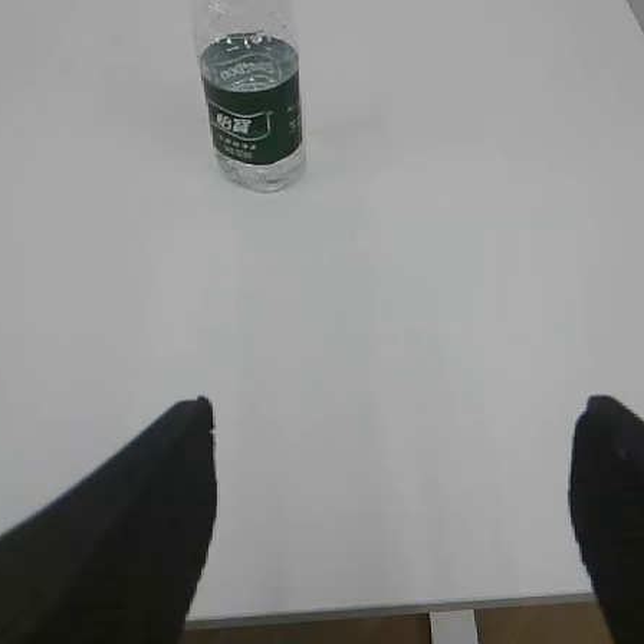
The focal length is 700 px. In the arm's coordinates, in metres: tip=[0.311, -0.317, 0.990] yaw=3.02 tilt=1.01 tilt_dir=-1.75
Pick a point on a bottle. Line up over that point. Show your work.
Bottle: at (252, 75)
Where the gripper would land: (334, 617)
Error right in the image ≈ -0.057 m
Error up in the image ≈ 0.273 m
Image right, in the arm's axes = (cos(yaw), sin(yaw)) = (cos(3.02), sin(3.02)) = (-0.993, 0.121)
Image up, in the arm's axes = (-sin(yaw), cos(yaw)) = (-0.121, -0.993)
Move = error right · image right + error up · image up = -0.057 · (-0.993, 0.121) + 0.273 · (-0.121, -0.993) = (0.024, -0.278) m
Target = tip + move = (0.311, -0.317) + (0.024, -0.278) = (0.335, -0.595) m
Distance to move = √(0.024² + (-0.278)²) = 0.279 m
Lined up before the move (within 0.02 m)? 0.279 ≥ 0.02, so no
